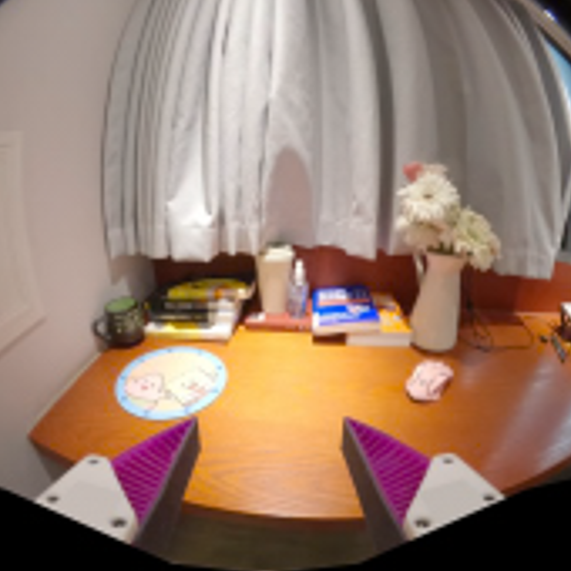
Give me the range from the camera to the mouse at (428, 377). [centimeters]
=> ~44.4 cm
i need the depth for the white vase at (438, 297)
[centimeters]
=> ~55.8 cm
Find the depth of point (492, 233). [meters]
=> ~0.460 m
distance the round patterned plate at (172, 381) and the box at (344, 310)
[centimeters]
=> ~39.4 cm
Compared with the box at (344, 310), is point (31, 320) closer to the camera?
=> yes
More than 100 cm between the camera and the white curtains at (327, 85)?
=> no
